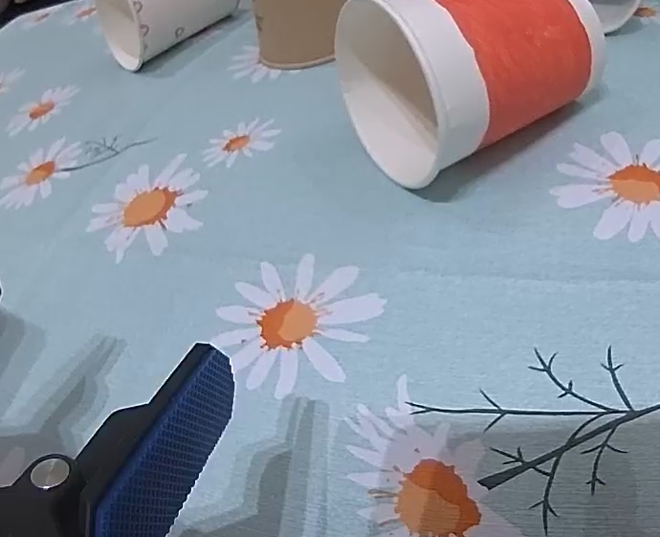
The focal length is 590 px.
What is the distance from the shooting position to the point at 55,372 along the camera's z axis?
19.6 cm

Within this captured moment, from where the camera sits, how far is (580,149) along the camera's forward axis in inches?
8.20

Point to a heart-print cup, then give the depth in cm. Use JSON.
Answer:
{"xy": [165, 4], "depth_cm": 34.5}

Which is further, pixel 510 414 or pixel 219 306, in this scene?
pixel 219 306

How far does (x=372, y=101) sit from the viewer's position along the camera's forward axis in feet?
0.76

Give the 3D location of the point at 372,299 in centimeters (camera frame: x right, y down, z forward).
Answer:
(1.3, 1.0, 18.5)

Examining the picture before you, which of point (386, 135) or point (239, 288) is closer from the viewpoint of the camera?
point (239, 288)

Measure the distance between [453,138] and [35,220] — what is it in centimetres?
21.1

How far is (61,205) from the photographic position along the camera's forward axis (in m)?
0.27

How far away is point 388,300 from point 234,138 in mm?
134

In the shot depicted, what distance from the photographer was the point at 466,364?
0.522 feet

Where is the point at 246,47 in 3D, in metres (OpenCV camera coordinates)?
(-0.058, -0.138, 0.355)

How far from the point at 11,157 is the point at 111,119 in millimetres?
78

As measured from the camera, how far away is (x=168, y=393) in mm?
101

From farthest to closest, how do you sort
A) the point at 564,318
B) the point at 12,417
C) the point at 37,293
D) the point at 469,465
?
the point at 37,293 > the point at 12,417 > the point at 564,318 > the point at 469,465

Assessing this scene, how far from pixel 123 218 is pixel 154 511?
0.606ft

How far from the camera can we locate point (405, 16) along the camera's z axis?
0.17 metres

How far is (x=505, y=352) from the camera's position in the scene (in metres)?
0.16

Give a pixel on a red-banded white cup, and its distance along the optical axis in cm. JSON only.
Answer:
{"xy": [474, 80], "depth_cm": 17.6}
